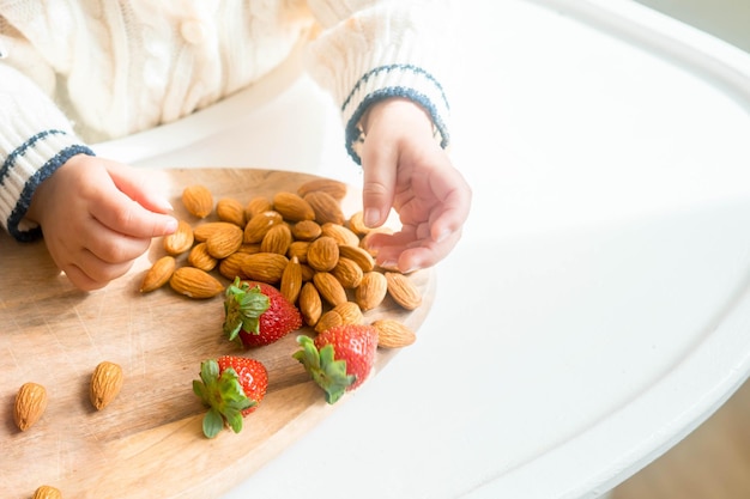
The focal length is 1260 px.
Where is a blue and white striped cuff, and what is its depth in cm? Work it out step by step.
Location: (394, 87)
Endpoints: (342, 108), (443, 91)
Span in the image = √((443 - 342)² + (108 - 91)²) = 102 px
True span ≈ 5.1 cm
Depth = focal length × true span / span in the image = 1260 × 5.1 / 102 = 63.0 cm
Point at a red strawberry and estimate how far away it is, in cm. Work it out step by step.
Location: (339, 358)
Endpoints: (310, 373), (376, 336)
Span in the image = √((376 - 310)² + (373 - 336)²) = 76 px
True span ≈ 3.2 cm
Depth = focal length × true span / span in the image = 1260 × 3.2 / 76 = 53.1 cm
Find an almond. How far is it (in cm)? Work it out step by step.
Location: (195, 283)
Endpoints: (171, 278), (223, 290)
Span in the image = √((223 - 171)² + (290 - 278)²) = 53 px
True span ≈ 2.4 cm
Depth = focal length × true span / span in the image = 1260 × 2.4 / 53 = 57.1 cm
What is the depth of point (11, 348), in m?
0.548
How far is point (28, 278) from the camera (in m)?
0.585
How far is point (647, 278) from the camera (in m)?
0.593
